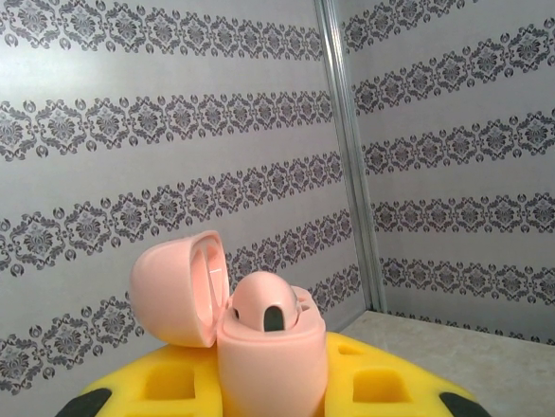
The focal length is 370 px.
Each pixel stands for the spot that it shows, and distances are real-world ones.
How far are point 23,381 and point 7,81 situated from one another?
0.358m

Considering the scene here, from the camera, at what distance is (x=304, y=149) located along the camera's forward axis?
78.2cm

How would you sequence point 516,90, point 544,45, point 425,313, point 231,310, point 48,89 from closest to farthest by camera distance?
point 231,310 < point 48,89 < point 544,45 < point 516,90 < point 425,313

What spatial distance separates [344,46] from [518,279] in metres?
0.583

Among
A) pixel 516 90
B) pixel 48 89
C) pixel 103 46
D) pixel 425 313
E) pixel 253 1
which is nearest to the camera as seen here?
pixel 48 89

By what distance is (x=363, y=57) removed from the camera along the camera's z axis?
79.5 cm

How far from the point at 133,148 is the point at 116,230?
0.122 meters

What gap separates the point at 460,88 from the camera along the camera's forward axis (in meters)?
0.675

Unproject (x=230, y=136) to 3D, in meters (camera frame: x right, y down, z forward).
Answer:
(-0.082, -0.125, 0.657)

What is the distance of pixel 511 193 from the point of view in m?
0.656

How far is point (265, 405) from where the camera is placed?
60mm

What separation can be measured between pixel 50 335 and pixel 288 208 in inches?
17.71

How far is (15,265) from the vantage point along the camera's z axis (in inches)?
17.09

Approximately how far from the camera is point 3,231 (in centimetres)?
42.8

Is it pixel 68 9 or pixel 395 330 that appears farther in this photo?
pixel 395 330

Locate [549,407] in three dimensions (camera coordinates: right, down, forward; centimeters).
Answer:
(35.0, 25.6, 47.4)

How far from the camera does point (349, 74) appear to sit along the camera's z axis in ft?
2.720

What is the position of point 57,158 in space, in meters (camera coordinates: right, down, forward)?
(-0.282, -0.064, 0.470)

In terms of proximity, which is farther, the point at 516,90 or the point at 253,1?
the point at 253,1

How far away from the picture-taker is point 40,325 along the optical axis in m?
0.448

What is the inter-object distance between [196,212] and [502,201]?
539 millimetres

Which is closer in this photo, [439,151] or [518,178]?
[518,178]

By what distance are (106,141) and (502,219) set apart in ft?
2.211
